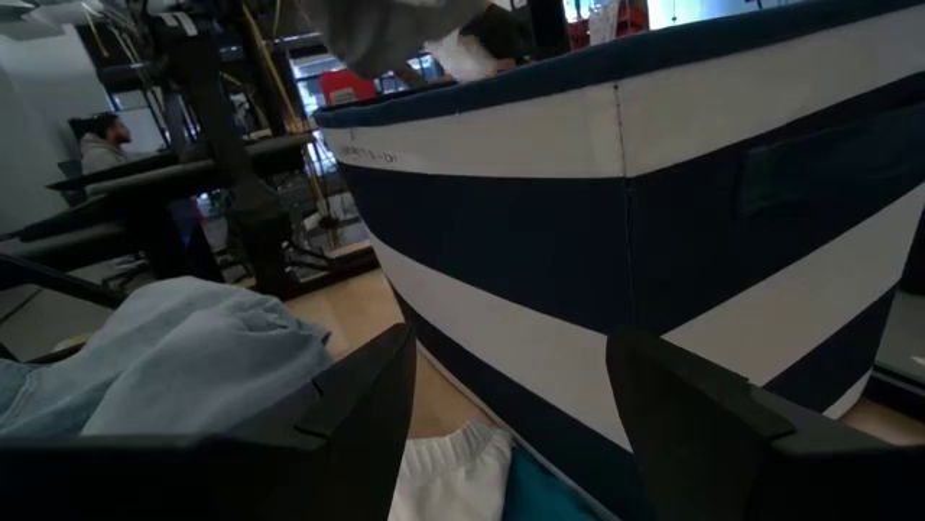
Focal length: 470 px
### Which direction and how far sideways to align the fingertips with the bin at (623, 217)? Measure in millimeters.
right 40

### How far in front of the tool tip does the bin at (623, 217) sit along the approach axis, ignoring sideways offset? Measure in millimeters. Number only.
51

